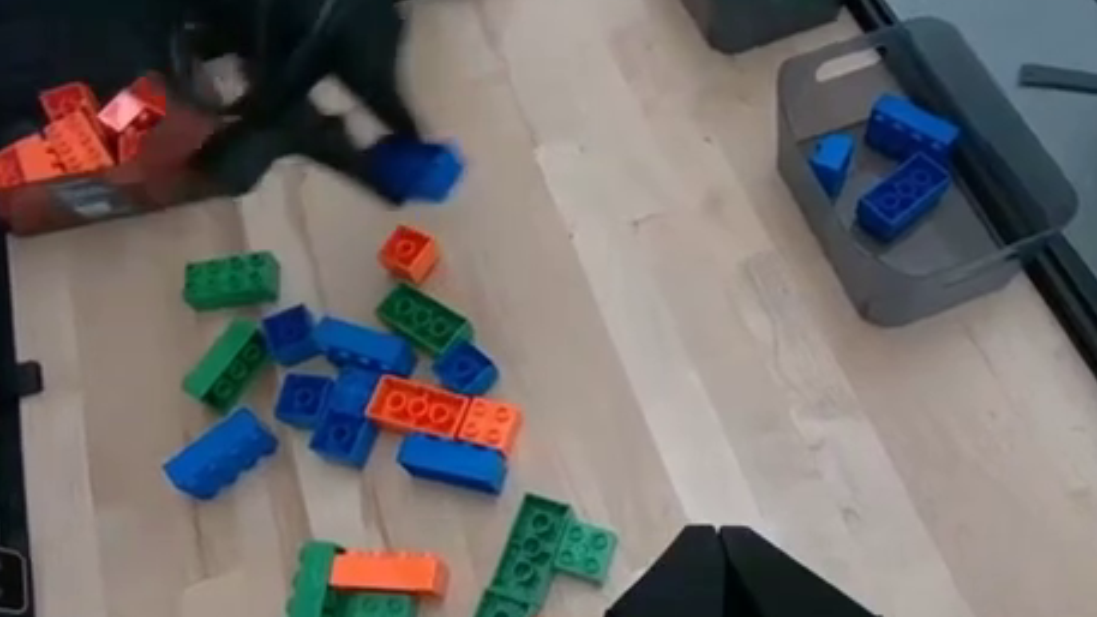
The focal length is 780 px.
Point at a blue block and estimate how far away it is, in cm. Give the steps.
Position in the image: (205, 469)
Endpoints: (179, 488), (261, 425)
Span in the image = sqrt((261 - 179)^2 + (488 - 425)^2) = 103 px
Physical span ≈ 6.3 cm
Depth = focal length * physical span / span in the image = 780 * 6.3 / 103 = 47.7 cm
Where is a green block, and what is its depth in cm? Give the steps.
Position in the image: (231, 363)
Endpoints: (201, 400), (261, 328)
Span in the image = sqrt((261 - 201)^2 + (400 - 328)^2) = 94 px
Physical span ≈ 6.3 cm
Depth = focal length * physical span / span in the image = 780 * 6.3 / 94 = 52.3 cm
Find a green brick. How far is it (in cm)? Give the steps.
Position in the image: (414, 313)
Endpoints: (388, 297), (454, 341)
Span in the image = sqrt((454 - 388)^2 + (341 - 297)^2) = 79 px
Physical span ≈ 5.9 cm
Depth = focal length * physical span / span in the image = 780 * 5.9 / 79 = 58.3 cm
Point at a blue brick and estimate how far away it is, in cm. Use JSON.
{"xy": [898, 200], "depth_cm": 56.2}
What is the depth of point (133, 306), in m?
0.59
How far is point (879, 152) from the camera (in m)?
0.61
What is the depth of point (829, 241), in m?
0.56
